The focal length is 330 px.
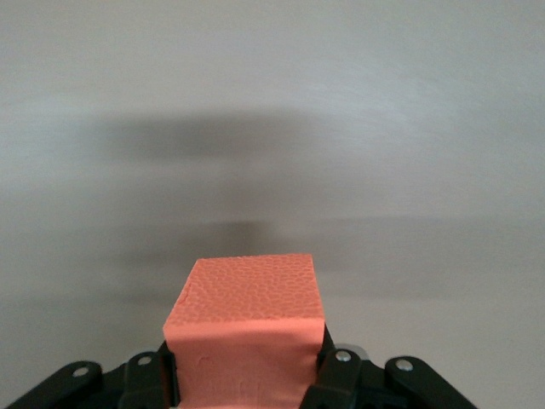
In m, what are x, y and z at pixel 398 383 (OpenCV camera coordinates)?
(0.038, 0.055, 0.101)

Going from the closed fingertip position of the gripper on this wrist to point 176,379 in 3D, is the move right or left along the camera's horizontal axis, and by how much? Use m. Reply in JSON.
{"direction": "left", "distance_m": 0.028}

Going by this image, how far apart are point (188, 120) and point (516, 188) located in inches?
9.36

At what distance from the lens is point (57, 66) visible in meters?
0.23

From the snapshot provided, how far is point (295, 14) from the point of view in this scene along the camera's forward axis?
0.21 m

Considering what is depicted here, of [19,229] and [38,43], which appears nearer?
[38,43]

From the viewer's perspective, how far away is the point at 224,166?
0.779 feet

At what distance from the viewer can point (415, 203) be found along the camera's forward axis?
0.24 metres

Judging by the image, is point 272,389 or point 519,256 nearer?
point 272,389

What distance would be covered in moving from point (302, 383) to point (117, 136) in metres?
0.20

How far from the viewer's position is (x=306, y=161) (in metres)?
0.23

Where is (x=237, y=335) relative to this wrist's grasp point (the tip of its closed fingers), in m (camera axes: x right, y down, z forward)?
(-0.003, -0.010, -0.039)

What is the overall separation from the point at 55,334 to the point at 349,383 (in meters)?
0.28

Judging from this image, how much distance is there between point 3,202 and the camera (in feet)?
0.82

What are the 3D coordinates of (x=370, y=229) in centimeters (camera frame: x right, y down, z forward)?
(7.1, 1.8, 24.4)

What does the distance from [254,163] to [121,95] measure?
4.08 inches

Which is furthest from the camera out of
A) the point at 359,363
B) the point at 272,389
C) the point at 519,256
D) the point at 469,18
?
the point at 519,256

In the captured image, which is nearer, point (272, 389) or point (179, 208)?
point (272, 389)

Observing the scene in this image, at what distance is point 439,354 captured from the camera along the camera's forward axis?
267mm

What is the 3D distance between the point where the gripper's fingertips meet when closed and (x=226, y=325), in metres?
0.04

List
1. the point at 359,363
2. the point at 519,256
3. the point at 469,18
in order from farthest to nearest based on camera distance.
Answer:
1. the point at 519,256
2. the point at 469,18
3. the point at 359,363

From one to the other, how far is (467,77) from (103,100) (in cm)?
24.9

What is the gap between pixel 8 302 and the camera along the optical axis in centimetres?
27.1

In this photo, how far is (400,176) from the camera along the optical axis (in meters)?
0.23

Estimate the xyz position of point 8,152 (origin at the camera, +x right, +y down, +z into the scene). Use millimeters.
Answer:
(-197, -40, 241)

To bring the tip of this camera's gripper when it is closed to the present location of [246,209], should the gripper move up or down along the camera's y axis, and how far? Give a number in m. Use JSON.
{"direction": "up", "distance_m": 0.057}

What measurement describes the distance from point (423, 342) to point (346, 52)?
0.23 meters
